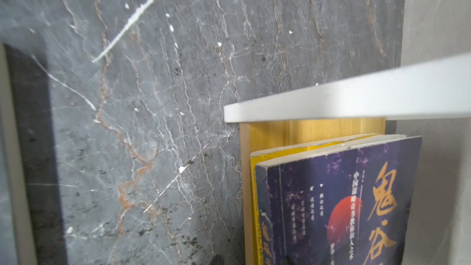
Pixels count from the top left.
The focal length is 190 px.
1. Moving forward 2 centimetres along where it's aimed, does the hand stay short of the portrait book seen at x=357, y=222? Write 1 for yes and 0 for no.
1
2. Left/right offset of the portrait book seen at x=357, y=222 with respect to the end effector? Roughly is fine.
About 7 centimetres right.
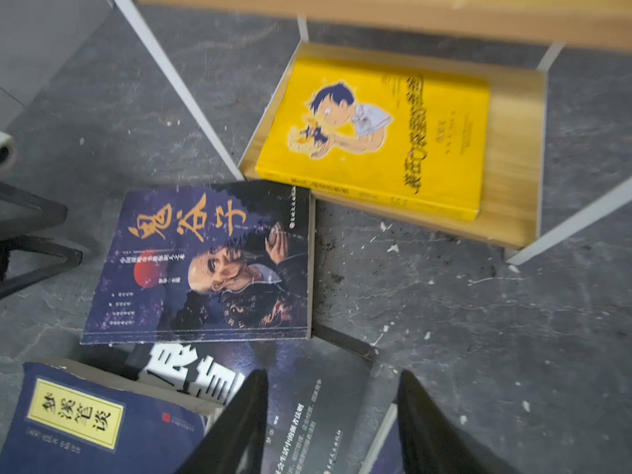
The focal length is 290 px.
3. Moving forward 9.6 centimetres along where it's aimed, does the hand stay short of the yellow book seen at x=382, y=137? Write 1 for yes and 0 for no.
1
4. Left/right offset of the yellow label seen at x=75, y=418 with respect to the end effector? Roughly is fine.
About 21 centimetres left.
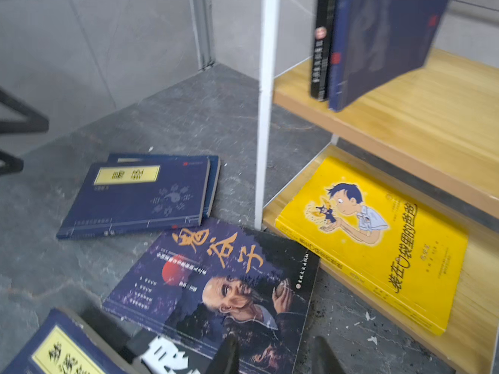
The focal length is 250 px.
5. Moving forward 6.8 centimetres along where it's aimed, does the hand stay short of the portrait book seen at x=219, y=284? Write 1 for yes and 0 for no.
1
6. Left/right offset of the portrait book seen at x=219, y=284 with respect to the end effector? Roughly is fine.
About 7 centimetres left.
